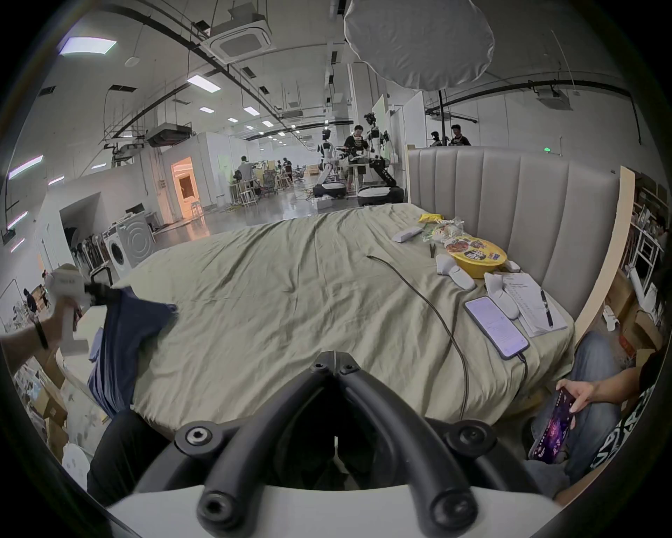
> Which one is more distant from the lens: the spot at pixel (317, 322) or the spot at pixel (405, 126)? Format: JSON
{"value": "spot at pixel (405, 126)"}
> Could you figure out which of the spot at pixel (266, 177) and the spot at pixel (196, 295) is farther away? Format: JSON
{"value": "spot at pixel (266, 177)"}
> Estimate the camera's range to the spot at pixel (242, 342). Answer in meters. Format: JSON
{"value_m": 0.36}
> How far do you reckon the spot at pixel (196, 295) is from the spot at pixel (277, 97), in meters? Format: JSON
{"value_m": 8.22}
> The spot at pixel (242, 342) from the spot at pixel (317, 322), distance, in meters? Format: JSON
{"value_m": 0.16}
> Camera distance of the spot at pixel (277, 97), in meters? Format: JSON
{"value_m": 5.34}
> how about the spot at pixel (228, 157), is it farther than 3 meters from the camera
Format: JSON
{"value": true}
